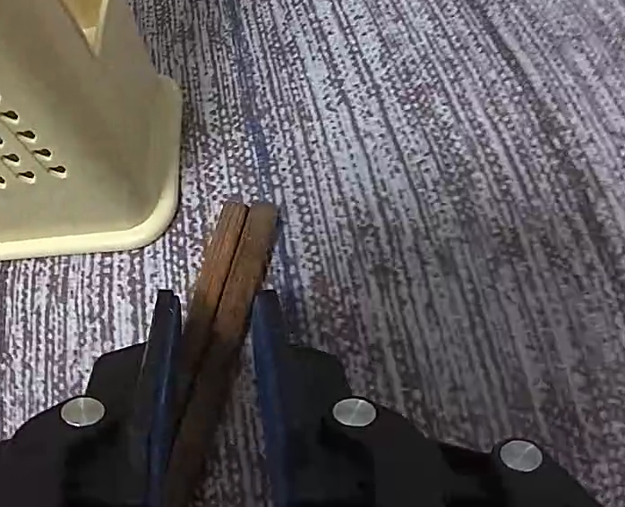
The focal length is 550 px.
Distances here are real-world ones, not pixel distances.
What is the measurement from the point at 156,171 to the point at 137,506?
9.7 centimetres

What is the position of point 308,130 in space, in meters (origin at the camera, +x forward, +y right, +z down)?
(0.155, -0.001, -0.035)

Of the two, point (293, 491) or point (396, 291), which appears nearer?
point (293, 491)

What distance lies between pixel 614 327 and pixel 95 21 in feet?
0.473

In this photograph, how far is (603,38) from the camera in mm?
155

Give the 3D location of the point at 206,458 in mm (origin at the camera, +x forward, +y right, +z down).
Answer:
(122, -23, 49)

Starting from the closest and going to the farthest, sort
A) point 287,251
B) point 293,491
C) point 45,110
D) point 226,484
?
point 293,491, point 45,110, point 226,484, point 287,251

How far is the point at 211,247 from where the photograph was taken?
14.0 centimetres

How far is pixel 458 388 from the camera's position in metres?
0.121

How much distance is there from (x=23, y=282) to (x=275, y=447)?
103mm

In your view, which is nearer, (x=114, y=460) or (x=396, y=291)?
(x=114, y=460)

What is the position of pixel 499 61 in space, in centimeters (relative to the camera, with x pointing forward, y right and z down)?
(15.6, 6.0, -5.6)

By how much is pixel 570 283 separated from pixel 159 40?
15.5cm

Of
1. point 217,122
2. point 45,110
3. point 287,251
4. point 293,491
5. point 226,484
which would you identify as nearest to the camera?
point 293,491

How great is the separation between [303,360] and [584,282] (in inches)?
2.95

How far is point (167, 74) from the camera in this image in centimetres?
17.3

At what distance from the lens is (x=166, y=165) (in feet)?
0.491

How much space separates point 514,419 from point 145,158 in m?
0.113

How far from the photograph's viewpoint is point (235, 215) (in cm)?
14.3

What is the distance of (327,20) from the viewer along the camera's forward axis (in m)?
0.174

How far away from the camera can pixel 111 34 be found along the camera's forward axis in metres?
0.117

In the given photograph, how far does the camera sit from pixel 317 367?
99 mm

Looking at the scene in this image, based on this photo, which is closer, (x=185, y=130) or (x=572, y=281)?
(x=572, y=281)
